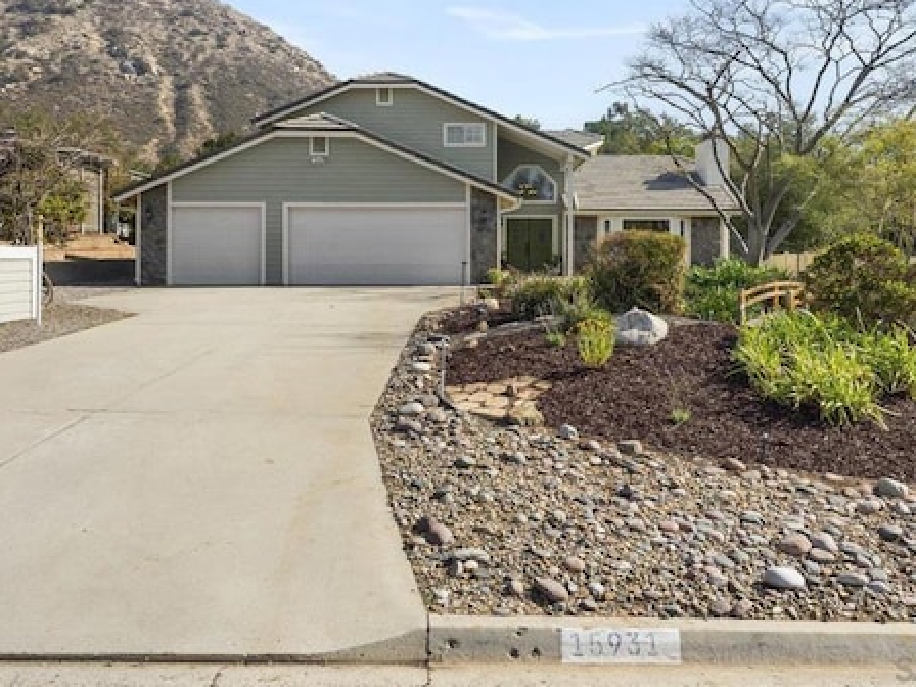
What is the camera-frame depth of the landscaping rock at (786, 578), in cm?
376.4
